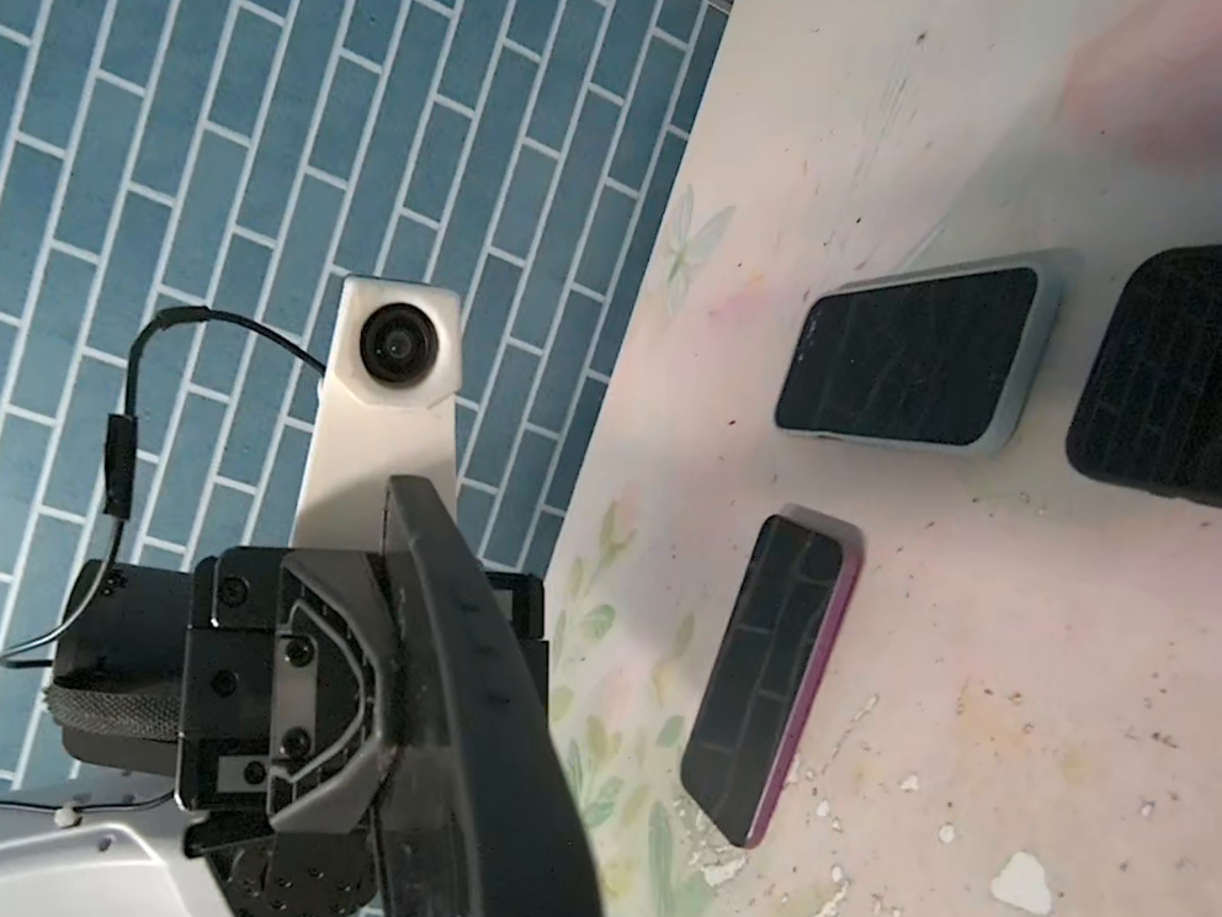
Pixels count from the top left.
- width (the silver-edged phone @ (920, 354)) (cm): 8
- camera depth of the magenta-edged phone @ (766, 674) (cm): 41
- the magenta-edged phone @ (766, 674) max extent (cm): 15
